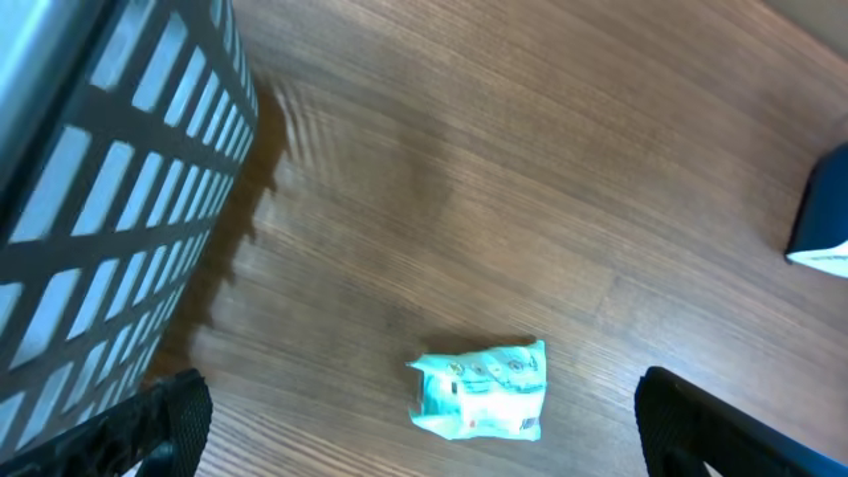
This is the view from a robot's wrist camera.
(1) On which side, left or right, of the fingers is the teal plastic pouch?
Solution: Right
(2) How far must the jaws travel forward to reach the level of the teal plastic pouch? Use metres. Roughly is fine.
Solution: 0.16 metres
